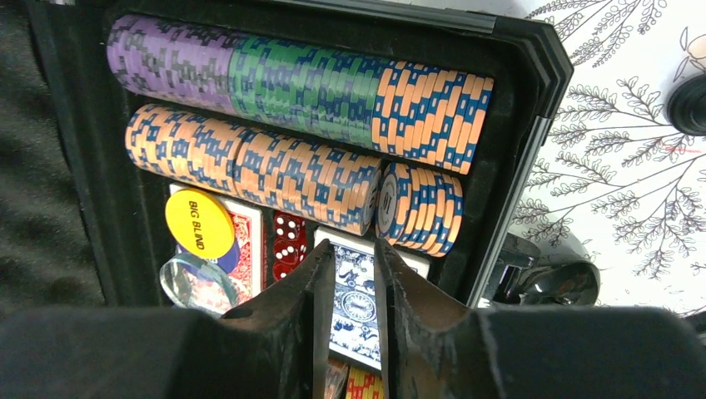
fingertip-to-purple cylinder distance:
12.0cm.
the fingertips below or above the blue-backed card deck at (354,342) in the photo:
Above.
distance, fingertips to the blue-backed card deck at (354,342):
10.6cm.
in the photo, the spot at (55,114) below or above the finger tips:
Above.
